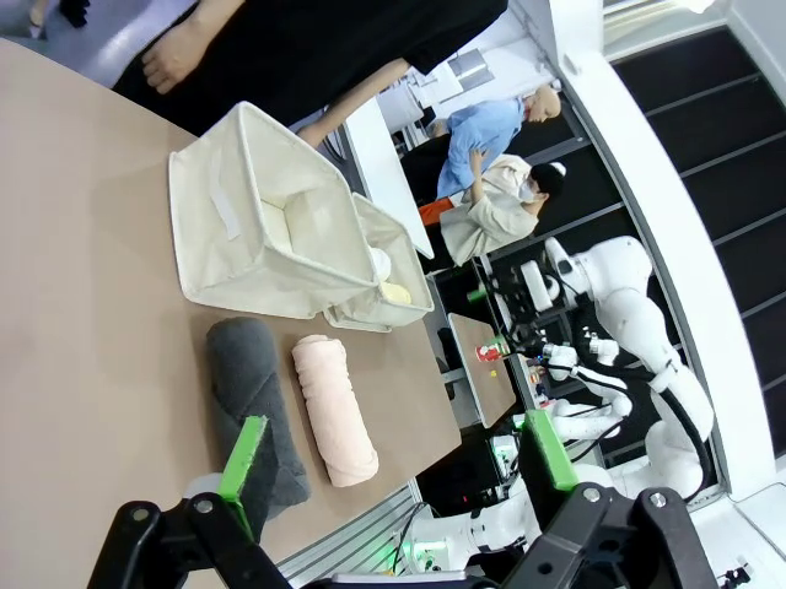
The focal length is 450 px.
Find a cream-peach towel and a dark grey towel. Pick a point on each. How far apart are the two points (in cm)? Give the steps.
Cream-peach towel: at (335, 405), depth ~ 58.7 cm
Dark grey towel: at (251, 382), depth ~ 43.6 cm
Difference across the image ~ 9.0 cm
Depth difference = 58.7 - 43.6 = 15.1 cm
Total distance = sqrt(difference across the image**2 + depth difference**2) = sqrt(9.0**2 + 15.1**2) = 17.6 cm
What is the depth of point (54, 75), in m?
0.358
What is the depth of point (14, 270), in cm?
28.1
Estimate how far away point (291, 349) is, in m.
0.645
